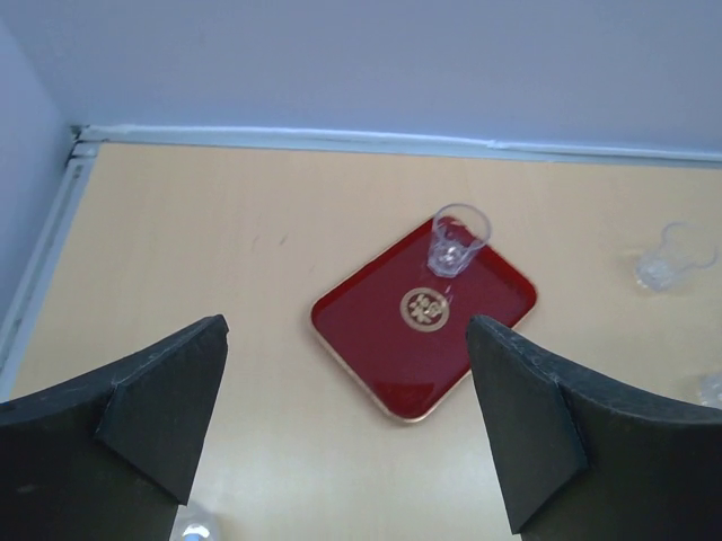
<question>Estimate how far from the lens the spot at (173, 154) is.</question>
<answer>595 millimeters</answer>
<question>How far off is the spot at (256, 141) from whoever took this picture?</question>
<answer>626 millimeters</answer>
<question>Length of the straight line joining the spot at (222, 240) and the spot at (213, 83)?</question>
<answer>216 millimeters</answer>
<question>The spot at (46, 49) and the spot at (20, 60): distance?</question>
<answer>32 millimeters</answer>
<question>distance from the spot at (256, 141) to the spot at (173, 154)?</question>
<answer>114 millimeters</answer>
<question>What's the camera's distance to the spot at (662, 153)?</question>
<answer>694 millimeters</answer>
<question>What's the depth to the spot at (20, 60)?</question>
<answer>522 millimeters</answer>
